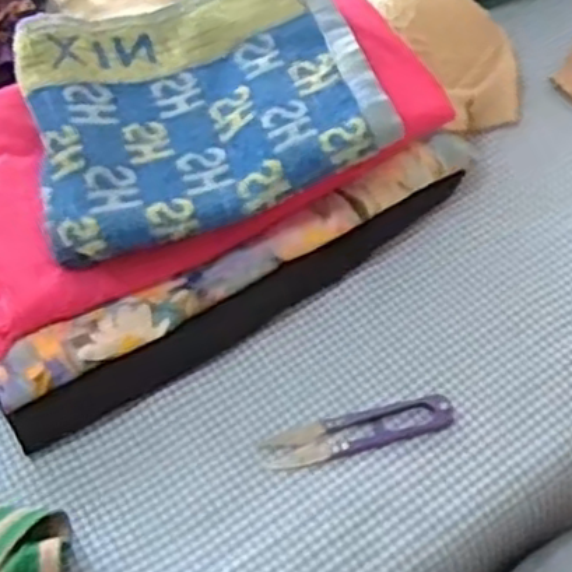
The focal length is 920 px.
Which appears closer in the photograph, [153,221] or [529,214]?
[153,221]

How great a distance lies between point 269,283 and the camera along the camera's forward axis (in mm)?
557

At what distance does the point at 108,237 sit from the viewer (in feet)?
1.68

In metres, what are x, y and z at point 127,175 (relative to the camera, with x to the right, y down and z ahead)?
(-0.092, -0.064, 0.539)

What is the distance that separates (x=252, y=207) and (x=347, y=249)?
0.229ft

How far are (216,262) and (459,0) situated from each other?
25.2 centimetres

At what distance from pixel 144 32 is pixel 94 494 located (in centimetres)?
29.3

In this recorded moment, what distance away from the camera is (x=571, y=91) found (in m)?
0.62

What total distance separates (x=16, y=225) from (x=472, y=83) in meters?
0.30

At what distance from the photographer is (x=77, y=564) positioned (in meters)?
0.47

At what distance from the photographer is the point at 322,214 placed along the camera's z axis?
1.823 feet

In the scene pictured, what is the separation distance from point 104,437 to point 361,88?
244 millimetres

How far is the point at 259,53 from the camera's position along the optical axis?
0.58m

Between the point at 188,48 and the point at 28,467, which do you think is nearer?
the point at 28,467

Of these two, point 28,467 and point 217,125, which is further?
point 217,125

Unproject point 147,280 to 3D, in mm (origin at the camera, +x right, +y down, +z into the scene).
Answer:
(-80, -4, 539)

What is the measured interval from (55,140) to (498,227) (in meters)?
0.27

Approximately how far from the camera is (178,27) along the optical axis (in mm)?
597

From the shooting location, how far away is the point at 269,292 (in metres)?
0.56

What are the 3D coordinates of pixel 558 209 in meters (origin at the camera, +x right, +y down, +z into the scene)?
(0.172, -0.048, 0.573)

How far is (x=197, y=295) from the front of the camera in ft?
1.74
